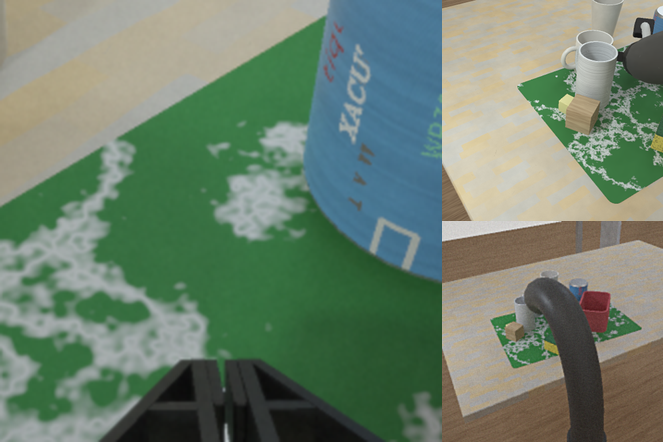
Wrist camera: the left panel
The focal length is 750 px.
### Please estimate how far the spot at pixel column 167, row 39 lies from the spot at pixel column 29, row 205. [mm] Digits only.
82

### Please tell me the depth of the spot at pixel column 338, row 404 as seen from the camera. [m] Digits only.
0.144

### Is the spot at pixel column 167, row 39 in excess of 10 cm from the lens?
yes

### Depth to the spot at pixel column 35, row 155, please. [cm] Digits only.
19.3

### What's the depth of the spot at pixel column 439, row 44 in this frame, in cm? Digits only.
12.9

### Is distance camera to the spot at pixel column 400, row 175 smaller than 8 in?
yes

